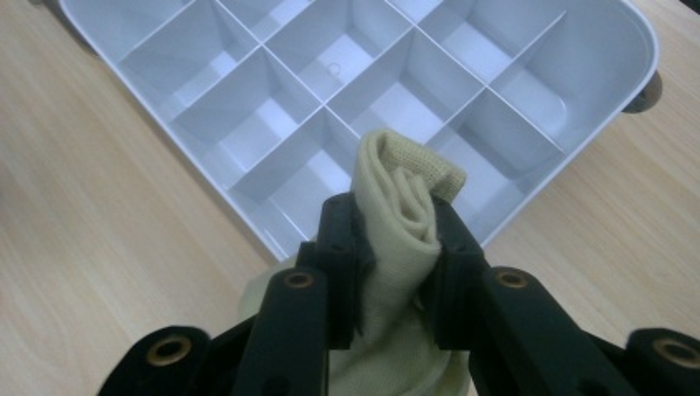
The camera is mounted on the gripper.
Does pixel (420, 352) lie beyond 4.2cm of the camera?
[a] Yes
[b] No
Answer: a
Pixel (524, 311) is how far from the camera?
[a] 16.9cm
[b] 6.0cm
[c] 10.1cm
Answer: b
nearer the camera? pixel (629, 20) or pixel (535, 101)
[a] pixel (629, 20)
[b] pixel (535, 101)
Answer: a
Give the depth of pixel (639, 220) relative to the camera.
[a] 25.2cm
[b] 46.7cm
[c] 7.3cm
[d] 13.6cm
Answer: a
Kindly provide the distance between pixel (639, 220) and pixel (629, 20).
[a] 7.4cm
[b] 13.5cm
Answer: b
Can you measure pixel (420, 352) to pixel (524, 311)?
[a] 14.7cm
[b] 3.4cm
[c] 30.8cm
[d] 7.0cm
Answer: b
Could you estimate how far pixel (98, 167) is from the camera?
[a] 15.7cm
[b] 4.6cm
[c] 29.0cm
[d] 8.5cm
Answer: c
How far is pixel (98, 167) from pixel (657, 88)?
[a] 44.1cm
[b] 211.5cm
[c] 463.1cm
[d] 96.6cm
Answer: a
